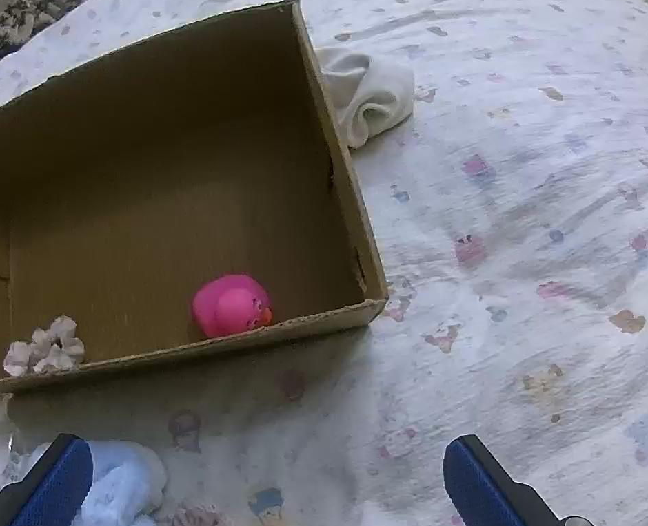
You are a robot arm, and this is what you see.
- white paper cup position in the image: not found
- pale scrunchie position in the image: [45, 350]
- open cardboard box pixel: [148, 354]
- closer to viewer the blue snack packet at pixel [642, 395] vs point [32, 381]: no blue snack packet in view
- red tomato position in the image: not in this picture
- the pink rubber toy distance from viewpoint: 233 mm
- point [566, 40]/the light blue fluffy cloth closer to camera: the light blue fluffy cloth
